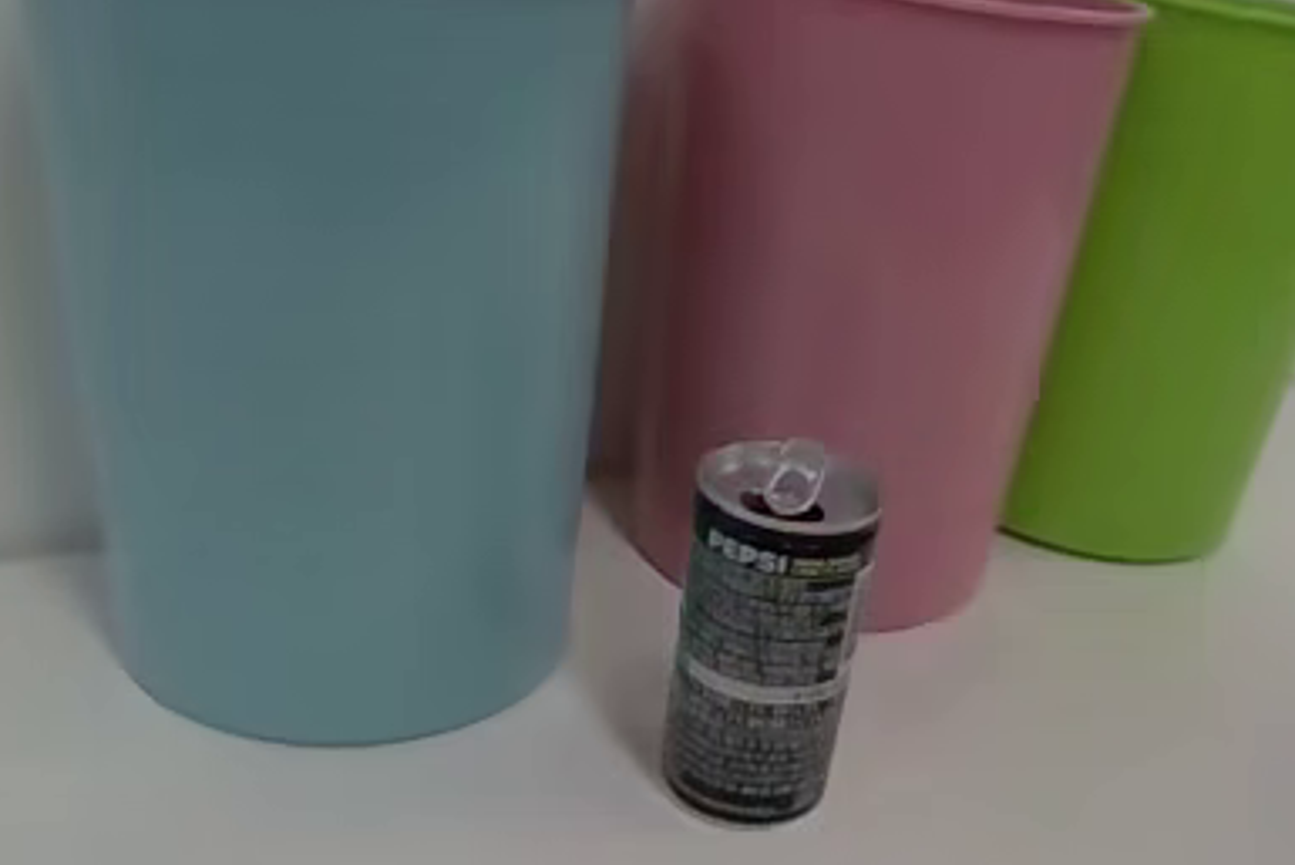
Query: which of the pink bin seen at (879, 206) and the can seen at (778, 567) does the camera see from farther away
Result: the pink bin
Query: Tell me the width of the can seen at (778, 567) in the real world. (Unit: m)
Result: 0.049 meters
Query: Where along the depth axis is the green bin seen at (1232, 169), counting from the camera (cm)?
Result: 48.4 centimeters
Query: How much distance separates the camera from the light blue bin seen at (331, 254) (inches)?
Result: 12.6 inches
